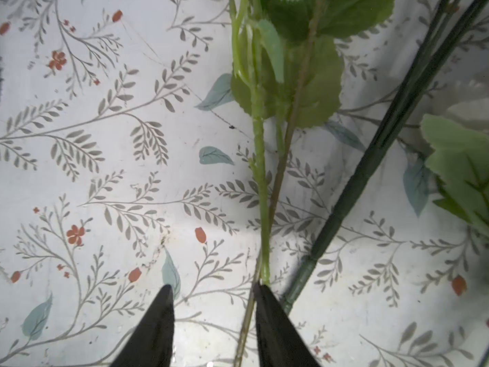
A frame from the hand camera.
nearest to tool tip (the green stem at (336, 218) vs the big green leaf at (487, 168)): the green stem
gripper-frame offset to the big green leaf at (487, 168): 4.9 inches right / 1.6 inches up / 1.2 inches forward
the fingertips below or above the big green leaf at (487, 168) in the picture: below
